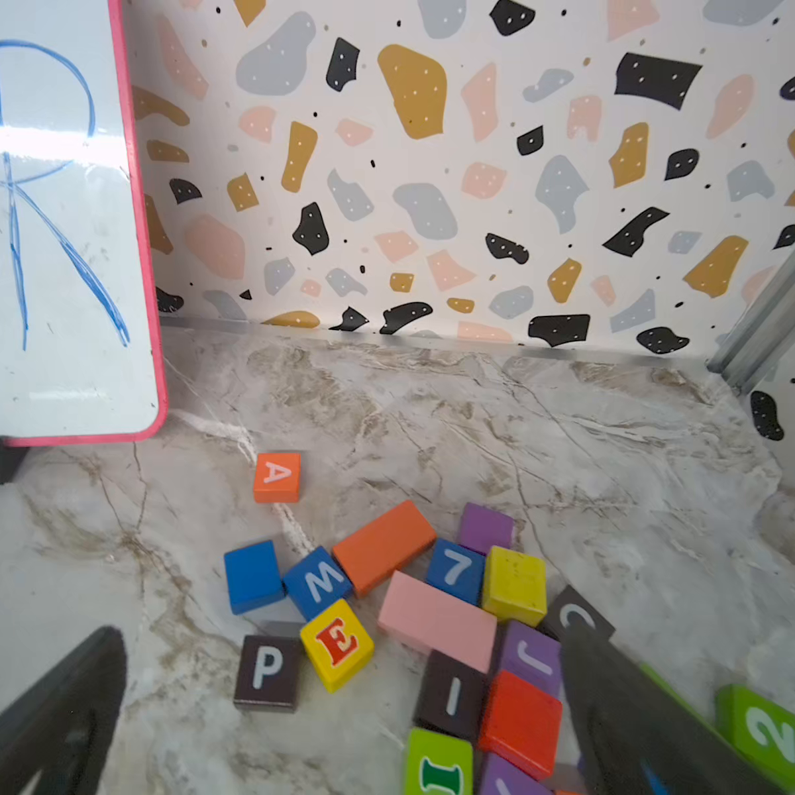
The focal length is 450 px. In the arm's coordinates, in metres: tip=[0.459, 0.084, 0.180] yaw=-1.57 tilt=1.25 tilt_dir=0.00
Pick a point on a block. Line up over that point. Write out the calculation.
Block: pixel (277, 476)
Going straight down, the gripper lands at: (346, 774)
Offset right in the picture ≈ -0.048 m
Offset up in the picture ≈ 0.145 m
Picture right, in the arm's axes = (cos(yaw), sin(yaw)) = (cos(-1.57), sin(-1.57)) = (0.001, -1.000)
Picture up, in the arm's axes = (-sin(yaw), cos(yaw)) = (1.000, 0.001)
Move = offset right × picture right + offset up × picture up = -0.048 × (0.001, -1.000) + 0.145 × (1.000, 0.001) = (0.145, 0.048) m
Target = tip + move = (0.459, 0.084) + (0.145, 0.048) = (0.604, 0.132) m
Length of the move = √(0.145² + 0.048²) = 0.153 m
Lined up before the move (within 0.02 m)? 0.153 ≥ 0.02, so no
